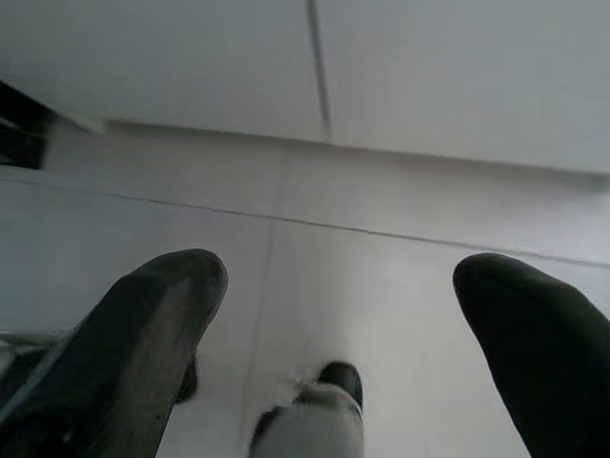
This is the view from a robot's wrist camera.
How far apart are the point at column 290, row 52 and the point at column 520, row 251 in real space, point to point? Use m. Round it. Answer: 0.49
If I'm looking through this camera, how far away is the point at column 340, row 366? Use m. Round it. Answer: 0.61
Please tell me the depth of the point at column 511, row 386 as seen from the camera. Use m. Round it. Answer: 0.08
